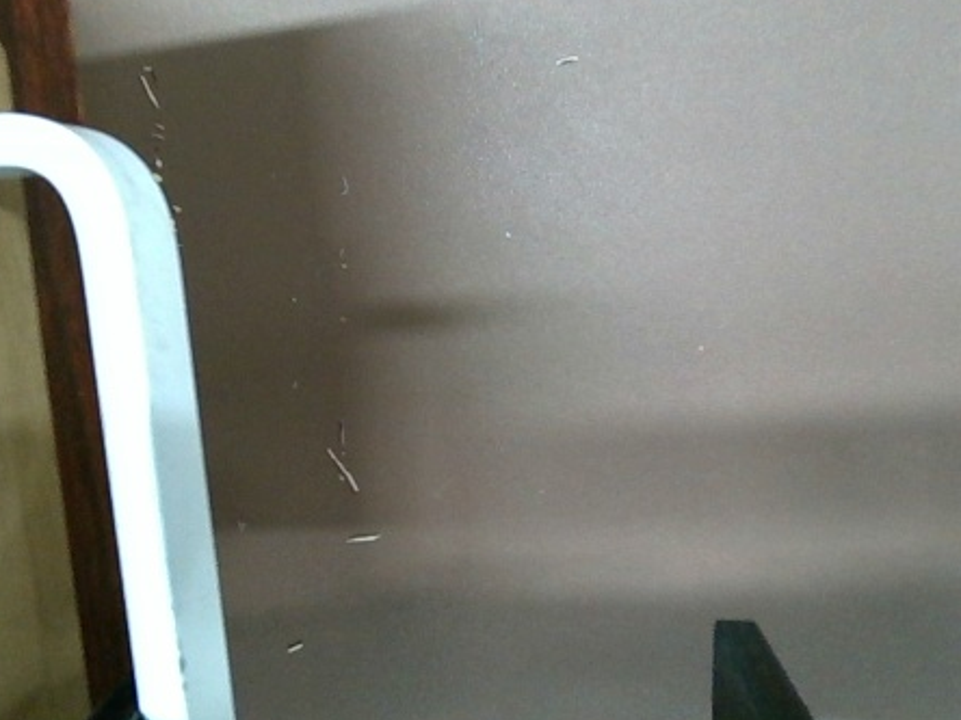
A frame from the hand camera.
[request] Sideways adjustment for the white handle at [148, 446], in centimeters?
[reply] left: 3.8
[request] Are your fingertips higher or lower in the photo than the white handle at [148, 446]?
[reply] lower
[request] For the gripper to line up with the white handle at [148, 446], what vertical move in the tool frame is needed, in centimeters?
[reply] up: 5.1
